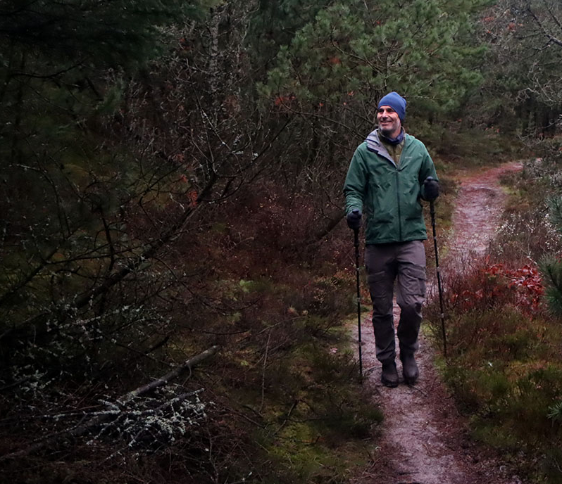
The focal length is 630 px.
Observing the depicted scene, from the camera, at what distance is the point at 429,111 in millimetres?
13991

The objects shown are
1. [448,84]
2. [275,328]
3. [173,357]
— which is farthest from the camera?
[448,84]

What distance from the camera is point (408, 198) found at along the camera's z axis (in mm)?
5356

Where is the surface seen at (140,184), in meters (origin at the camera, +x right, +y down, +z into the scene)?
(-1.04, -0.42, 4.64)

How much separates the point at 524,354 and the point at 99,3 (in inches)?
180

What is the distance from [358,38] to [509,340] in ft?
22.7

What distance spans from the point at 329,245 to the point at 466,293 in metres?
3.15

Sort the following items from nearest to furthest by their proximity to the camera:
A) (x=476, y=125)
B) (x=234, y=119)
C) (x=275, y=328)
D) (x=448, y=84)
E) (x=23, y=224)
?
(x=23, y=224)
(x=275, y=328)
(x=234, y=119)
(x=448, y=84)
(x=476, y=125)

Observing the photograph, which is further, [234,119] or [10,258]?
[234,119]

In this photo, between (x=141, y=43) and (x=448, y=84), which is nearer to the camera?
(x=141, y=43)

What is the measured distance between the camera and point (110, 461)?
3191 millimetres

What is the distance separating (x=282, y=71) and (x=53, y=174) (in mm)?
8625

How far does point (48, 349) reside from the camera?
3.51m

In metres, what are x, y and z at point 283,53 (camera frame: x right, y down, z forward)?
(0.05, -3.65, 12.09)

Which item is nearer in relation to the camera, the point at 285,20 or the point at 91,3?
the point at 91,3

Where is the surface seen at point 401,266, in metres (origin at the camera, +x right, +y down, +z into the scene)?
(1.04, 0.21, 5.39)

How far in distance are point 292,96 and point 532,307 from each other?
21.2 ft

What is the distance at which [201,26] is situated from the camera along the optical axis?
38.2ft

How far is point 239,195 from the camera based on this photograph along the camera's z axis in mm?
9715

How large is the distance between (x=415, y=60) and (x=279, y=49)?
13.1ft

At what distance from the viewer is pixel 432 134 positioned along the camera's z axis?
17.4m

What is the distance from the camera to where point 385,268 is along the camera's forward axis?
5.46 m

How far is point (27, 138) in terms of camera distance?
11.7ft
